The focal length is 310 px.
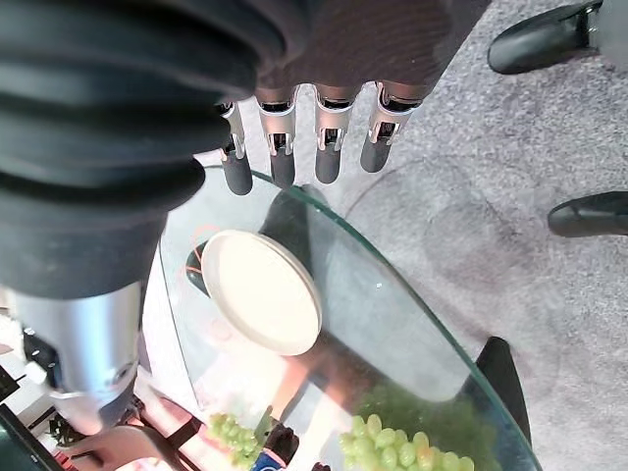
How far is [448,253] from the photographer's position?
2.294 feet

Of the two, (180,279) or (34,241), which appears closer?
(34,241)

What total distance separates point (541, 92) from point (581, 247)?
288 mm

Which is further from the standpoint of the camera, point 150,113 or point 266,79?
point 266,79

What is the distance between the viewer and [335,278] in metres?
0.350

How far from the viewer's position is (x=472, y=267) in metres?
0.689

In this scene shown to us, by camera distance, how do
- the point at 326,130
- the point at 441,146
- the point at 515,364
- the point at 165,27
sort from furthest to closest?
1. the point at 515,364
2. the point at 441,146
3. the point at 326,130
4. the point at 165,27

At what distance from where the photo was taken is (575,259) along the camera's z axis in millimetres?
579

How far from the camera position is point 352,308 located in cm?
36.4

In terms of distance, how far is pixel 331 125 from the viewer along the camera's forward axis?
13.7cm

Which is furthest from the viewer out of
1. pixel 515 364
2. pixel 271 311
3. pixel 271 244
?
pixel 515 364

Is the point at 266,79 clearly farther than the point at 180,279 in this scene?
No

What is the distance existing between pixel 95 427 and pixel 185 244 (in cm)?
45.3

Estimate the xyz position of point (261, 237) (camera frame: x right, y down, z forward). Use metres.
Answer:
(-0.044, -0.016, 0.350)

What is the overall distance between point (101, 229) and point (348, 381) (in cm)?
44.9

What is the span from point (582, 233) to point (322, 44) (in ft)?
2.183

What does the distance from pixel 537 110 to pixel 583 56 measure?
0.279 feet

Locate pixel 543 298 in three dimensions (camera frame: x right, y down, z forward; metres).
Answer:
(0.504, 0.096, 0.646)

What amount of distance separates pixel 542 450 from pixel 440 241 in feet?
2.279

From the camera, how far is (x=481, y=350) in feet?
2.601

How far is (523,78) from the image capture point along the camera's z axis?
48.6 centimetres

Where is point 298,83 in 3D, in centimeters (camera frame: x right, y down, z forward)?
(0.0, -4.2, 7.8)

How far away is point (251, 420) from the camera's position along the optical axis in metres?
0.745
